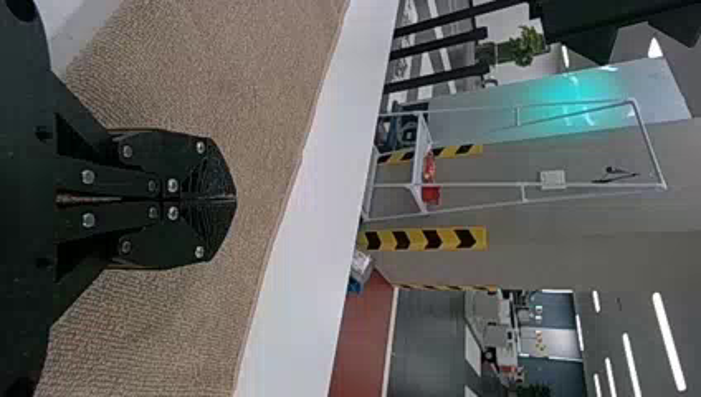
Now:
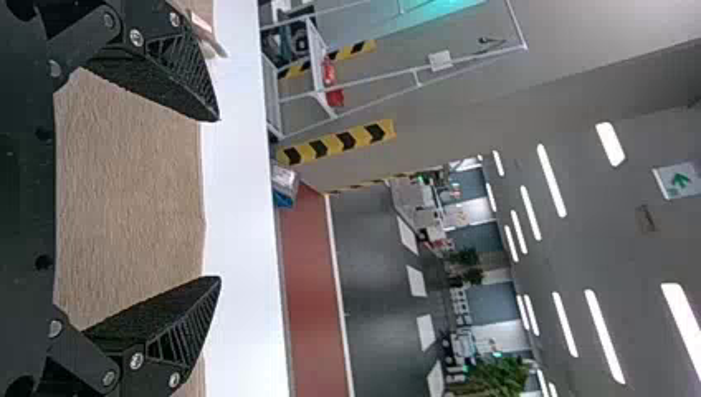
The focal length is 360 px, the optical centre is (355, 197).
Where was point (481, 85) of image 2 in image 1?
[599, 216]
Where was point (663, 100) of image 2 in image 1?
out of view
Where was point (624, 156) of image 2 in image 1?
out of view
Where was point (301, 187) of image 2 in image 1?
[373, 274]
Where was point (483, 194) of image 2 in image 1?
[570, 326]
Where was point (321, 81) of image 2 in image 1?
[420, 175]
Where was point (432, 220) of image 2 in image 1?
[504, 341]
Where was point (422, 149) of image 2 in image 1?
[513, 268]
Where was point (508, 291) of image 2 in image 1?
out of view
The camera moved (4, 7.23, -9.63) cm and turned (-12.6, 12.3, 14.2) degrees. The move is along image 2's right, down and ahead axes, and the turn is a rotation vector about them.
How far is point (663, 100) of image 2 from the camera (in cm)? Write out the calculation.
In image 1: out of view, so can't triangulate
Depth ≈ 229.0 cm
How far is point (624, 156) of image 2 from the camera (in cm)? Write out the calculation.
In image 1: out of view, so can't triangulate
Depth ≈ 340.9 cm
